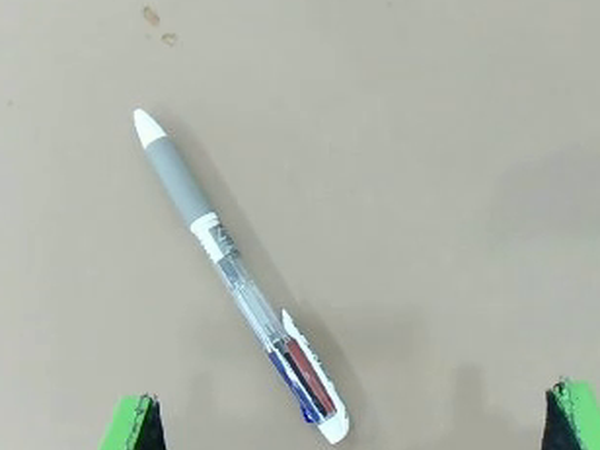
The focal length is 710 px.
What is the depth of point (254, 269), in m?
0.251
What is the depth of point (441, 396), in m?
0.237
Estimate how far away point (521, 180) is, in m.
0.242
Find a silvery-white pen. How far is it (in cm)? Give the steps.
Location: (236, 285)
Edge pixels: (141, 109), (342, 441)
Size in pixels = sqrt((342 - 141)^2 + (441 - 109)^2) = 388 px
Physical size ≈ 14.0 cm
Depth = focal length * physical size / size in pixels = 710 * 14.0 / 388 = 25.6 cm
